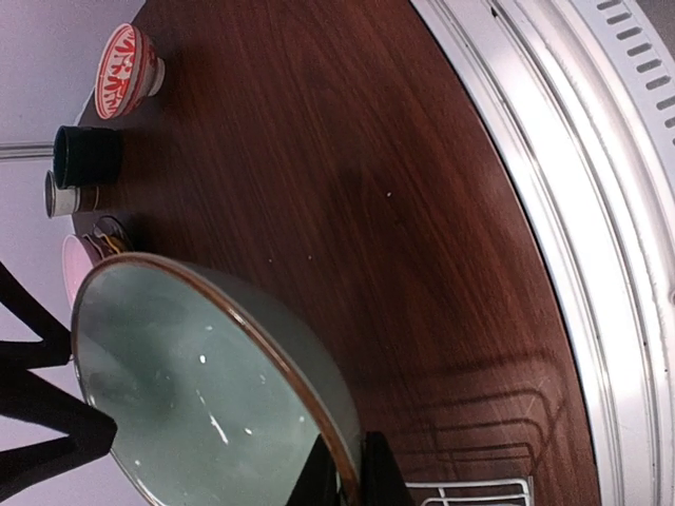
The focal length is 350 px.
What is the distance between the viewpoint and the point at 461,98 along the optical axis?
191 millimetres

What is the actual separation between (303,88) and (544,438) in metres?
0.307

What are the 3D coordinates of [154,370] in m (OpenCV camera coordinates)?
(-0.079, 0.044, 0.127)

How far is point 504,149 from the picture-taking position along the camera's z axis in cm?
18.4

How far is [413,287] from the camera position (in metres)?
0.230

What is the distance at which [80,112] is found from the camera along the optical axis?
546mm

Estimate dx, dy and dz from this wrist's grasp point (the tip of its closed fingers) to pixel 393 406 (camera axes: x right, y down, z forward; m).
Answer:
(0.035, 0.056, 0.162)

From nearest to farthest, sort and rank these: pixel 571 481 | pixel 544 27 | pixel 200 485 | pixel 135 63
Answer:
pixel 200 485
pixel 544 27
pixel 571 481
pixel 135 63

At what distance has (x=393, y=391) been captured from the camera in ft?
0.828

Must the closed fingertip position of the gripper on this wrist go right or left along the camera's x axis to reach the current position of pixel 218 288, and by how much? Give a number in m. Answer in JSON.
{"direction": "left", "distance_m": 0.030}

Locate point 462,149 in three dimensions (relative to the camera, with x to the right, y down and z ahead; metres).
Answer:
(0.069, -0.069, 0.198)

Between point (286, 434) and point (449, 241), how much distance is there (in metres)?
0.148

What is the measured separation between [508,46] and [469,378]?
0.211m

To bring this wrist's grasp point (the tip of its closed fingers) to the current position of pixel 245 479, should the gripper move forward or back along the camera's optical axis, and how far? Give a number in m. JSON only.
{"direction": "forward", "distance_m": 0.030}

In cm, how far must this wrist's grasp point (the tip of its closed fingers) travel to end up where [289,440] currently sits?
3.5

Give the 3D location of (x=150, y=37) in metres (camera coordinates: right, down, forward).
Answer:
(-0.254, -0.293, 0.348)

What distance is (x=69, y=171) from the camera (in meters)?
0.349

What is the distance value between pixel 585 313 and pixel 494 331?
0.194ft

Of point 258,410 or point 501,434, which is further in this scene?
point 501,434

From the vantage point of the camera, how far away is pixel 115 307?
11.0 centimetres

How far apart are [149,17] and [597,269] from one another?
55.6 centimetres

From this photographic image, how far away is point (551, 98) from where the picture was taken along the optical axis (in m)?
0.162

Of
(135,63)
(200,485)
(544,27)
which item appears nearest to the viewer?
(200,485)

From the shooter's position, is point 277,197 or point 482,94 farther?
point 277,197

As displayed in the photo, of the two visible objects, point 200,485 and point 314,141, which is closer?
point 200,485

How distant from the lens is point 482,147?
191mm

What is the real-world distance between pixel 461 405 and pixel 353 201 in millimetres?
161
